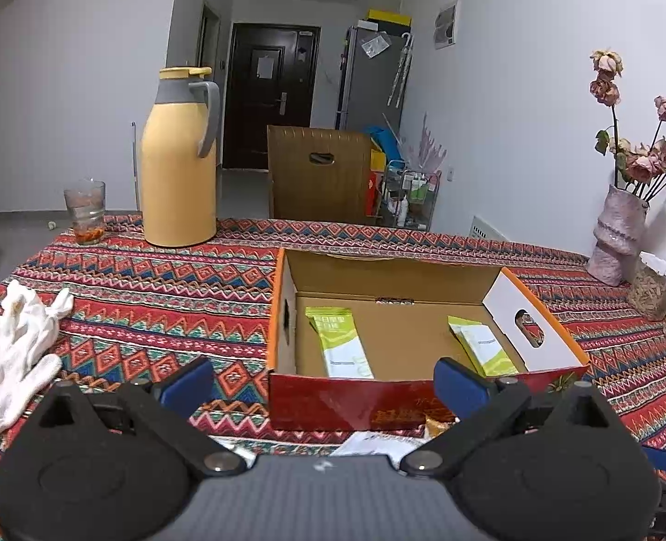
- What's the z-distance of point (134,64) from the camera? [meters] Number only.
= 2.02
- What's the z-distance of point (507,15) from the camera? [meters] Number only.
= 1.19
- What's the z-distance of point (337,293) from the camera? [meters] Number only.
= 0.47
- What's the z-distance of point (35,226) from the camera? [meters] Number only.
= 2.27
- What's the z-distance of point (122,349) from the camera? [meters] Number only.
= 0.32
- What's the z-distance of point (314,109) from the camera? [meters] Number only.
= 4.44
- Does point (457,217) lie beyond 3m of the camera? (yes/no)
= No.
